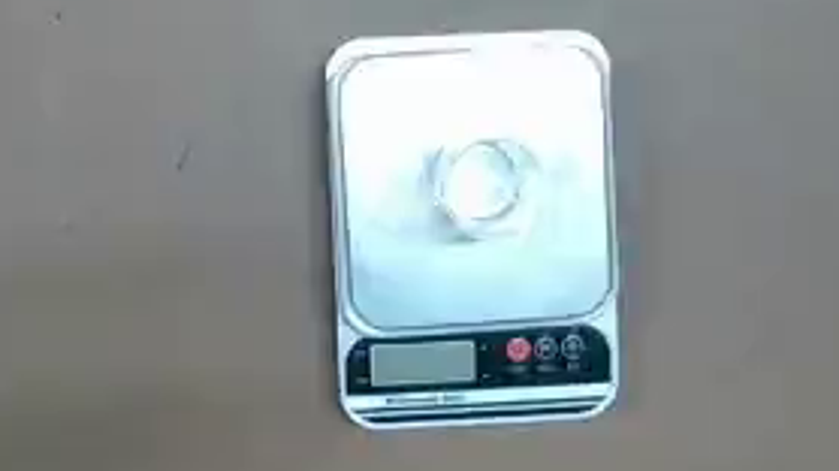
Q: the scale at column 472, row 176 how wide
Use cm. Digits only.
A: 14.2
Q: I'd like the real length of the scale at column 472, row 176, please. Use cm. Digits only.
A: 20.1
